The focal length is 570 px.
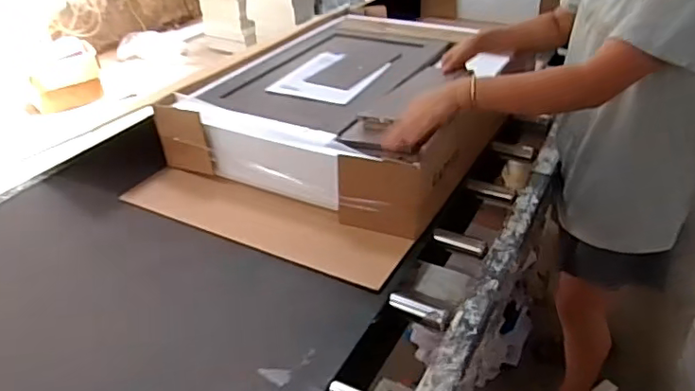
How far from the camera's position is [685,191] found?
1127 mm

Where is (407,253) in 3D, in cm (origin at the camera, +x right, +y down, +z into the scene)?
(10.3, 9.9, 100.7)

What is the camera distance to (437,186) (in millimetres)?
1046

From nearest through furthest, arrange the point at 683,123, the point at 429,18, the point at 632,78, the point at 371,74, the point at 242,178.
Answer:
the point at 632,78
the point at 683,123
the point at 242,178
the point at 371,74
the point at 429,18

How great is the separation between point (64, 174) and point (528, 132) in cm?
119.3

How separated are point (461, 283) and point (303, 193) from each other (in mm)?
347

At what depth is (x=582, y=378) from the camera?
160.5cm

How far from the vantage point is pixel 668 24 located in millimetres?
869

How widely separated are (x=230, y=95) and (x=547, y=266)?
113.9 cm

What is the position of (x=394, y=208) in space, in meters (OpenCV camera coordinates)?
(0.084, 0.023, 1.027)

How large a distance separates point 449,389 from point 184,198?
658 millimetres

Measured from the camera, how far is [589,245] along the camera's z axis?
4.141 feet

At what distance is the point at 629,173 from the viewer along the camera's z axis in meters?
1.14

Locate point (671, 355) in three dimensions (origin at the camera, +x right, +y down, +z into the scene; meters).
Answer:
(0.891, 0.438, 1.628)

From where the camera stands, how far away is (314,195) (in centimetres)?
111.9

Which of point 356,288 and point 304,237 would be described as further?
point 304,237

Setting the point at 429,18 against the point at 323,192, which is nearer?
the point at 323,192

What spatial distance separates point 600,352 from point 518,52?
2.663 feet

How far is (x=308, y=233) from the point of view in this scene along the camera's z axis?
3.463 ft

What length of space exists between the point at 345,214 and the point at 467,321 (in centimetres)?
30.0

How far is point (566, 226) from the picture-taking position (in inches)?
50.76

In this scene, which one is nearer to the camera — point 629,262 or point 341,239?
point 341,239

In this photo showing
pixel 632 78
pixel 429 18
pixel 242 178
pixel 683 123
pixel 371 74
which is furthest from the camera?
pixel 429 18
